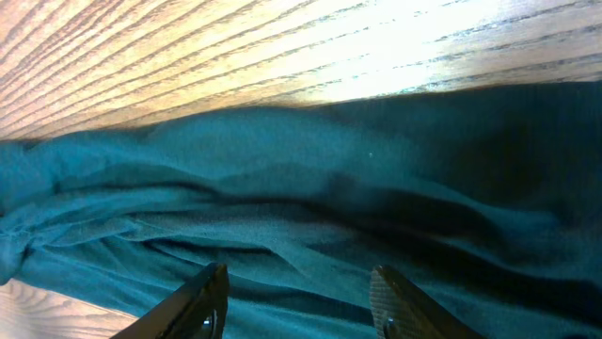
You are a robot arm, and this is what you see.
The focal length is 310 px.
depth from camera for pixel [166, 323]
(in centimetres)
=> 5.8 centimetres
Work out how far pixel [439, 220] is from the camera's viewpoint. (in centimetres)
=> 13.3 centimetres
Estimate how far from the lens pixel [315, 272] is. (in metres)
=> 0.159 metres
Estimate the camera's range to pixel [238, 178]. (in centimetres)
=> 17.0 centimetres
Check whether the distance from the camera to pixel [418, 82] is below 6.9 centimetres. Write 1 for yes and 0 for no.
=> 0
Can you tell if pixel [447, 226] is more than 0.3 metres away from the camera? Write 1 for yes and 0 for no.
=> 0
